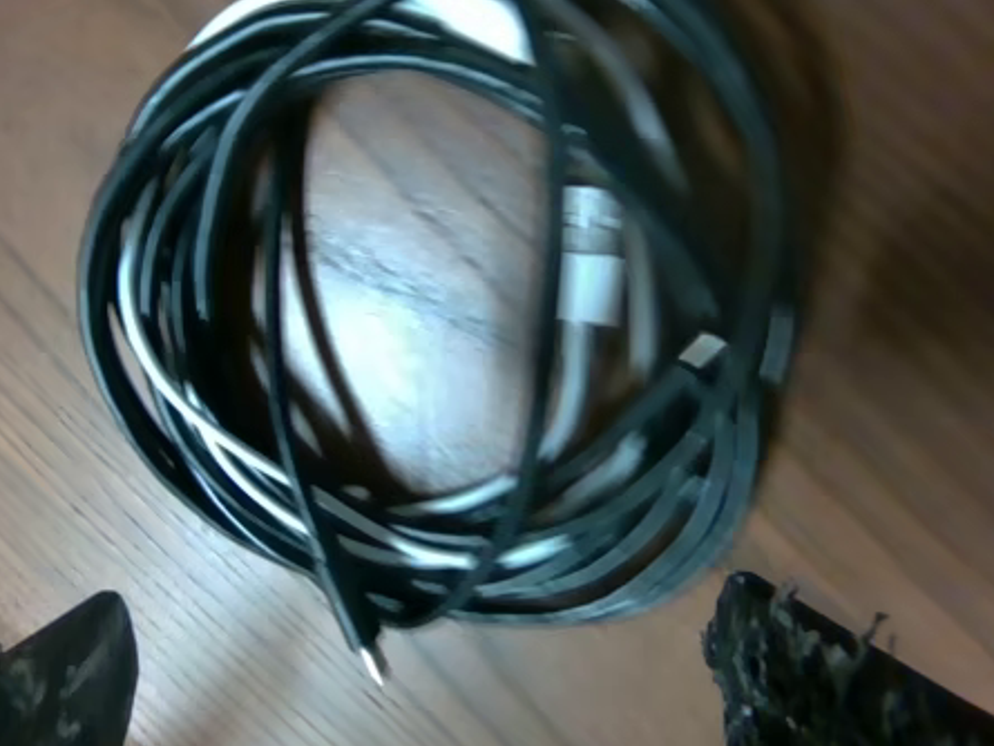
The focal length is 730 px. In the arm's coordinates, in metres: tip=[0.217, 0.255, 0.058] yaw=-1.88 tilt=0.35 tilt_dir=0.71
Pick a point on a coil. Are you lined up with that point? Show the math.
Coil: pixel (747, 331)
Going straight down, the gripper lands at: (499, 477)
Gap right in the image: about 0.044 m
Gap up in the image: about 0.037 m
Image right, in the arm's axes = (cos(yaw), sin(yaw)) = (cos(-1.88), sin(-1.88)) = (-0.304, -0.953)
Image up, in the arm's axes = (-sin(yaw), cos(yaw)) = (0.953, -0.304)
Move = gap right * image right + gap up * image up = 0.044 * (-0.304, -0.953) + 0.037 * (0.953, -0.304) = (0.022, -0.053) m
New position = tip + move = (0.217, 0.255) + (0.022, -0.053) = (0.239, 0.202) m
Length of the move = sqrt(0.022^2 + (-0.053)^2) = 0.057 m
Lined up (within 0.02 m)? 0.057 >= 0.02, so no
